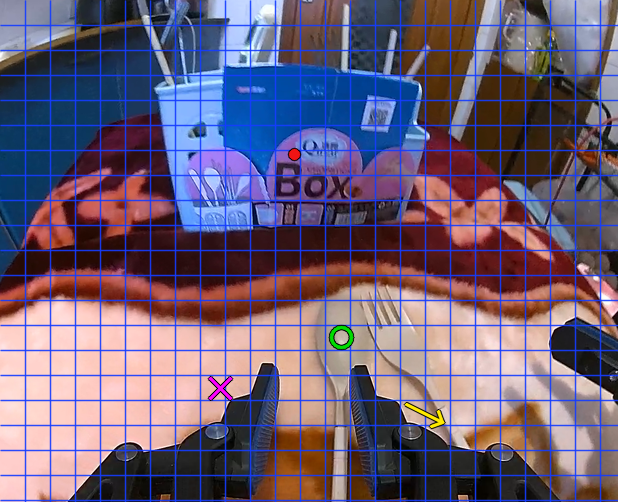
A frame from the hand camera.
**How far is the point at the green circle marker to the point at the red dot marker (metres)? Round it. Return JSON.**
{"estimate_m": 0.11}

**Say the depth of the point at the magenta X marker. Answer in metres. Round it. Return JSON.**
{"estimate_m": 0.13}

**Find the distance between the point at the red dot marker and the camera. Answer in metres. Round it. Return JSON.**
{"estimate_m": 0.19}

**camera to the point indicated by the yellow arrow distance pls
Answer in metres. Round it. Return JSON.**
{"estimate_m": 0.12}

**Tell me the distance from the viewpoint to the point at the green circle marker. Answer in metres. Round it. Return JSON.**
{"estimate_m": 0.15}

